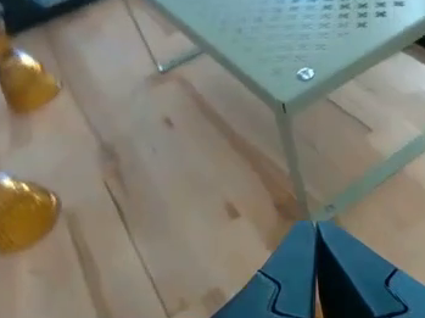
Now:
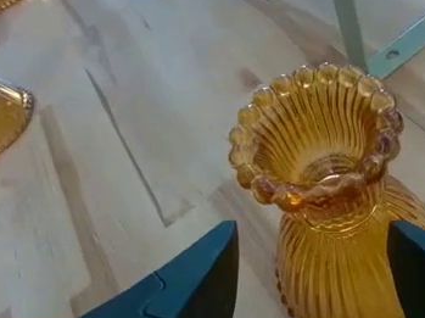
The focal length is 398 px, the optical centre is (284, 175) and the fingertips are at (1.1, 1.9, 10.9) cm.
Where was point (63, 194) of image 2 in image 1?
[86, 284]
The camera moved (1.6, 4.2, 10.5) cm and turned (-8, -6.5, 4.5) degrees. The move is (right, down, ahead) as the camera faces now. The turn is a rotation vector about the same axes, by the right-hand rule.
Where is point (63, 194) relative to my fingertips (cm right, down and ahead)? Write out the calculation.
In image 1: (86, 284)
Lens distortion: small
Corrected for the turn = (86, 284) rotated by (8, 6.5, -4.5) degrees = (151, 235)
Disparity in x = 151 - 63 = 88 px
Pixels from centre = 151 - 284 = -133 px
Depth = (focal length * move right - pixels from centre * move ahead) / disparity = (398 * 1.6 - (-133) * 10.5) / 88 = (636.8 - (-1396.5)) / 88 = 2033.3 / 88 = 23.1 cm
Right of the camera = (x - centre x) * depth / focal length = (63 - 284) * 23.1 / 398 = -12.8 cm
Down from the camera = (y - centre y) * depth / focal length = (194 - 175) * 23.1 / 398 = 1.1 cm
Offset = (right, down, depth) - fingertips = (-12.8, 1.1, 23.1) - (1.1, 1.9, 10.9) = (-13.9, -0.8, 12.2) cm
Is that point where the fingertips would close? no
